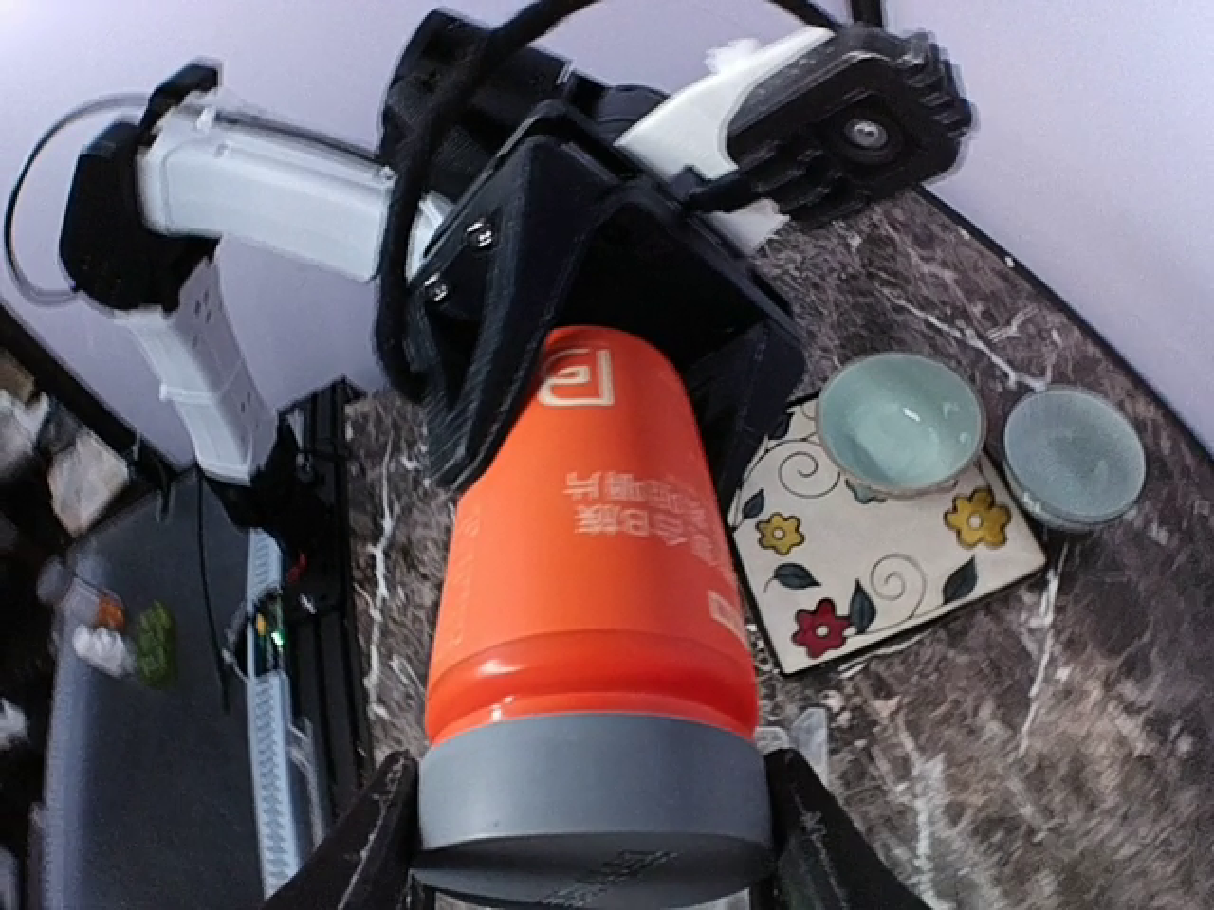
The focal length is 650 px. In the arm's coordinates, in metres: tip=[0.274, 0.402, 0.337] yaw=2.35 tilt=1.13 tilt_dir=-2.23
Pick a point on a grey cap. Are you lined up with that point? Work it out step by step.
Grey cap: pixel (592, 806)
Spot straight below the gripper: (591, 785)
Gap right in the image ≈ 0.008 m
Gap up in the image ≈ -0.008 m
Image right, in the arm's axes = (cos(yaw), sin(yaw)) = (cos(2.35), sin(2.35)) = (-0.703, 0.711)
Image up, in the arm's axes = (-sin(yaw), cos(yaw)) = (-0.711, -0.703)
Move = gap right × image right + gap up × image up = 0.008 × (-0.703, 0.711) + (-0.008) × (-0.711, -0.703) = (0.000, 0.011) m
Target = tip + move = (0.274, 0.402) + (0.000, 0.011) = (0.274, 0.413) m
Distance to move = √(0.000² + 0.011²) = 0.011 m
Lined up (within 0.02 m)? 0.011 < 0.02, so yes
